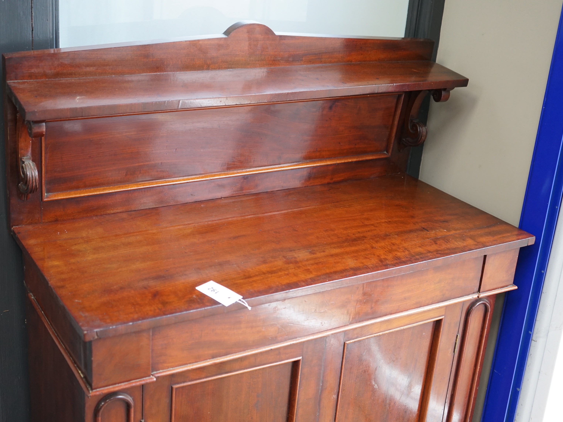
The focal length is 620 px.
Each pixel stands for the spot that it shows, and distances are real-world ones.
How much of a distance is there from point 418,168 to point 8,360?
1.46 metres

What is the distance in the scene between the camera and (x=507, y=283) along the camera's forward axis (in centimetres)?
182

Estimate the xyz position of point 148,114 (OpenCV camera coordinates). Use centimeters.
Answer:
(-34, -25, 158)

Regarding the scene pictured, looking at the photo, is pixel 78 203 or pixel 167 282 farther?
pixel 78 203

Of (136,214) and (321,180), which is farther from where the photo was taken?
(321,180)

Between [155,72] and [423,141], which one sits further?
[423,141]

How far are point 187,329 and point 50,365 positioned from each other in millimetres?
469

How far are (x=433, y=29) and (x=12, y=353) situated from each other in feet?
5.37

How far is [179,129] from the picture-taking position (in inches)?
65.2

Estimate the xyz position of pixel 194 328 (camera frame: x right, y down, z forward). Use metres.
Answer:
(-0.19, 0.25, 1.32)

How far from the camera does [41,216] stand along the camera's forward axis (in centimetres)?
157

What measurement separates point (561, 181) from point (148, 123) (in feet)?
3.72

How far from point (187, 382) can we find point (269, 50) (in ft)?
3.04

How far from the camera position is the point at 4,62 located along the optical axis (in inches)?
55.1

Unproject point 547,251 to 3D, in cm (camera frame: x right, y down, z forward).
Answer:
(76, 12, 177)

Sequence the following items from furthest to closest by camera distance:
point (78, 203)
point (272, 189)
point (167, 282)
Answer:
point (272, 189), point (78, 203), point (167, 282)

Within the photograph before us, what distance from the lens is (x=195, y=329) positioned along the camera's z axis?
1.33 m

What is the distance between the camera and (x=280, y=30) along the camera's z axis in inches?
70.9

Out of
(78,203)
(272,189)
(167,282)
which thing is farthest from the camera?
(272,189)

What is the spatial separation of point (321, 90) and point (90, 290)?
790 millimetres

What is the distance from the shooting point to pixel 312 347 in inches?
60.1

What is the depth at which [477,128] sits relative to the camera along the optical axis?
1952mm

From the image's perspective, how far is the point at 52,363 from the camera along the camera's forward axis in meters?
1.53
